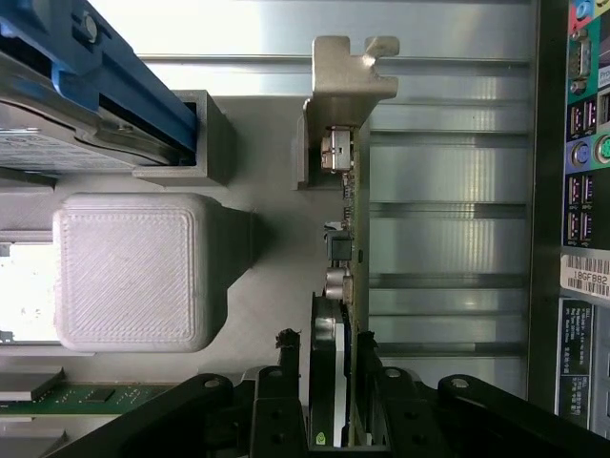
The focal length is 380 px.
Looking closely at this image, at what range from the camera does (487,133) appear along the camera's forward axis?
20.7 centimetres

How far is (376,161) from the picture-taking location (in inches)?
8.20

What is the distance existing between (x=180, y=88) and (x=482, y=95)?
16.7 centimetres

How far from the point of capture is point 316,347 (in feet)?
0.431

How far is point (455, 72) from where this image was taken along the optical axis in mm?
205

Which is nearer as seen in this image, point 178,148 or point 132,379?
point 178,148

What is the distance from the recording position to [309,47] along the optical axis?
205 millimetres

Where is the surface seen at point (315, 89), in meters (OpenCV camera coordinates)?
(0.003, -0.032, 0.084)

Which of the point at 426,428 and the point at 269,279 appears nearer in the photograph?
the point at 426,428

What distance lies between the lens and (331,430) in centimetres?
13.2

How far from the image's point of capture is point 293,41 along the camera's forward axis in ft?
0.672

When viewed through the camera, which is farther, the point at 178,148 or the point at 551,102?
the point at 551,102

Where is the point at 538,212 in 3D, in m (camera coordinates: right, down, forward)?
(0.123, -0.011, 0.194)

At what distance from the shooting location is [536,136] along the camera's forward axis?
192mm

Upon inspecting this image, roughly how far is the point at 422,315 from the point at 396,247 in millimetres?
42

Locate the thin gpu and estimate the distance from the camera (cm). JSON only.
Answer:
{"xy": [348, 239], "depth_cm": 13.3}

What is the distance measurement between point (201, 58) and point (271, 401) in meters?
0.187

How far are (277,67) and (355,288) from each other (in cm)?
13.9
